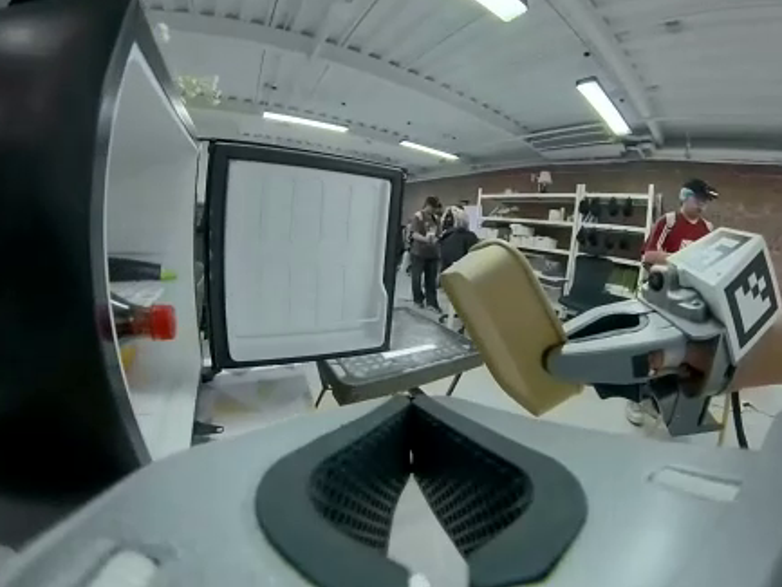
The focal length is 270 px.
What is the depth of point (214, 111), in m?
3.367
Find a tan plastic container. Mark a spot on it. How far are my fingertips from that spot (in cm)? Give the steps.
Where the fingertips would meet: at (427, 390), depth ~ 11.0 cm
Tan plastic container: at (504, 309), depth ~ 20.1 cm
Ahead = object depth - fingertip depth = 20.1 - 11.0 = 9.1 cm
Right of the fingertips ~ 6.5 cm
Down from the fingertips ~ -1.9 cm
Distance = sqrt(ahead**2 + right**2 + down**2) = sqrt(9.1**2 + 6.5**2 + (-1.9)**2) = 11.3 cm
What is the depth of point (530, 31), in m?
1.820
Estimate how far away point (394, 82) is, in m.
2.717
